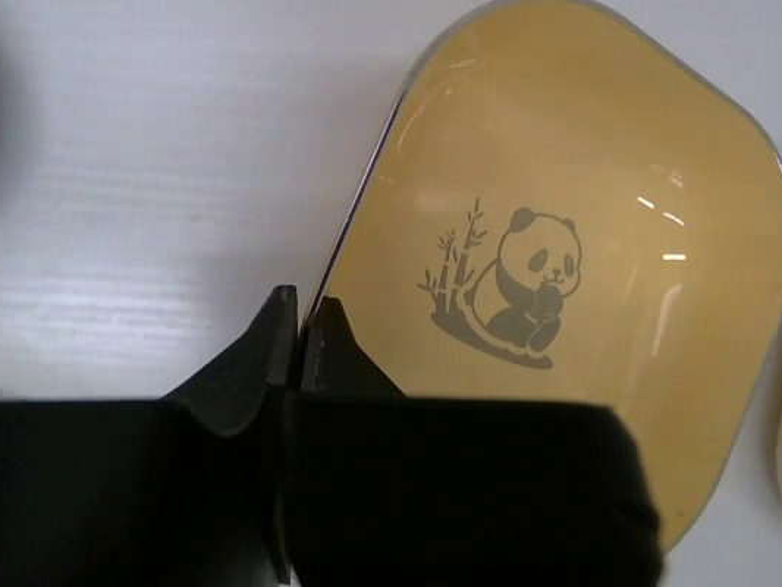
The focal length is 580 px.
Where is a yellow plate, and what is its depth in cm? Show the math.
Pixel: (571, 226)
Edge pixels: (386, 129), (764, 354)
Span in pixels = sqrt((764 - 386)^2 + (354 - 129)^2) = 440 px
Physical span ≈ 13.4 cm
Depth = focal length * physical span / span in pixels = 580 * 13.4 / 440 = 17.7 cm
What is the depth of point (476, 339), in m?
0.18
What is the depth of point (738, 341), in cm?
17.7
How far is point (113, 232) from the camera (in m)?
0.18
